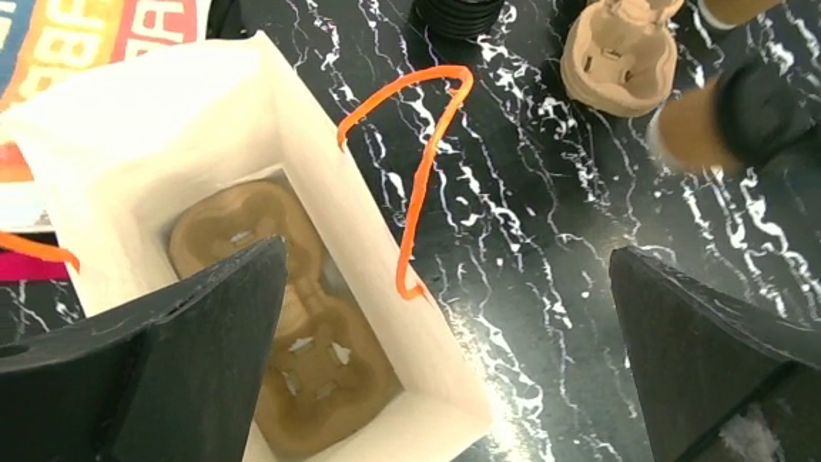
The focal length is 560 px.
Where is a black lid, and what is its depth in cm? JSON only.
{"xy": [761, 116], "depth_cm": 38.1}
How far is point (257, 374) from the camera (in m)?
0.127
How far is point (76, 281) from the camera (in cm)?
21.7
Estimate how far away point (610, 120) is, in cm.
59.4
